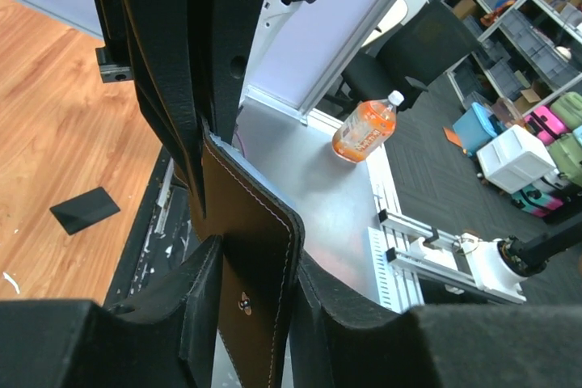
forward reach from the fingertips to the small plain black slab at (x=90, y=208): 24 centimeters
sideways alignment to the small plain black slab at (x=90, y=208): left 25 centimeters
